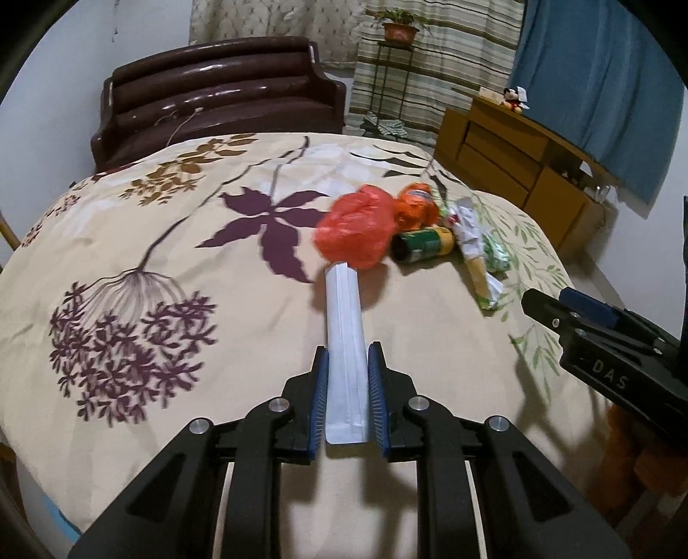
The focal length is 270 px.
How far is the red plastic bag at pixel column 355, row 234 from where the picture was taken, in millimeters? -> ~149 mm
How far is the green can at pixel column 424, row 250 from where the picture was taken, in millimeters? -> ~189 mm
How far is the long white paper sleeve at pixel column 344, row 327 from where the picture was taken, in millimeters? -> ~126 mm
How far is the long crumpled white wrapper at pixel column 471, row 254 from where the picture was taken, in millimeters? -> ~185 mm
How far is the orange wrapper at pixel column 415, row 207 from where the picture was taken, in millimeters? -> ~203 mm
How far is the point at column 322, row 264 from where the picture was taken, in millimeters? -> ~189 mm
